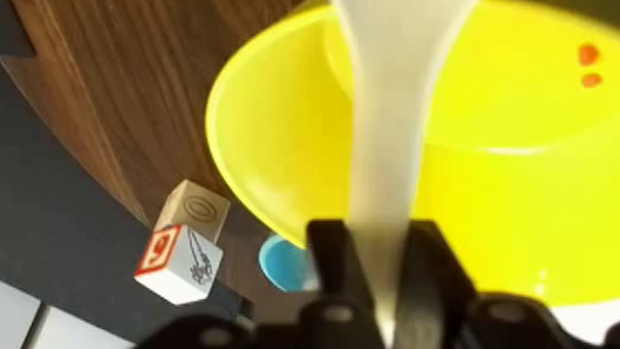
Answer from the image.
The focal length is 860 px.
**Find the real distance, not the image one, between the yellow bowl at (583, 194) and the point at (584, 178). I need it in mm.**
Around 7 mm.

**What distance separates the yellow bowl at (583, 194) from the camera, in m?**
I'd estimate 0.355 m.

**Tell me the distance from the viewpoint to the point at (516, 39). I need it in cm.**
32.7 cm.

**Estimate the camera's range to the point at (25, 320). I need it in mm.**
Close to 1644 mm.

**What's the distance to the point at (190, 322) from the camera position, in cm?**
Somewhere near 12.1 cm.

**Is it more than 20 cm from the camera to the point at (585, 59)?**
Yes.

